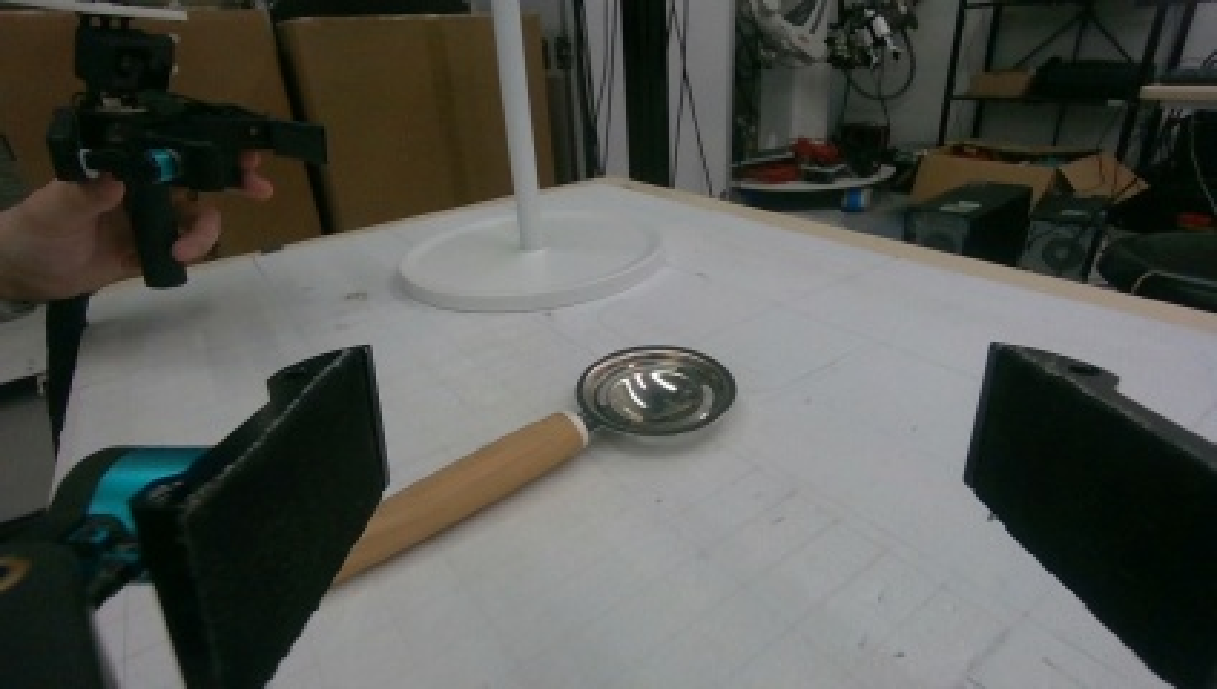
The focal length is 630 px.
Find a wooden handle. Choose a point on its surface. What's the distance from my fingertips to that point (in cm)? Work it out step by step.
Where the fingertips would meet: pixel (657, 380), depth ≈ 11.2 cm
Wooden handle: pixel (492, 472), depth ≈ 23.5 cm
Forward = object depth − fingertip depth = 23.5 − 11.2 = 12.3 cm
Right of the fingertips ≈ -5.2 cm
Down from the fingertips ≈ 4.2 cm
Distance = √(forward² + right² + down²) = √(12.3² + (-5.2)² + 4.2²) = 14.0 cm
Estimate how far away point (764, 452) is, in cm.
26.0
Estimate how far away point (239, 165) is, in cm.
38.7
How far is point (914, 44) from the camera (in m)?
2.989
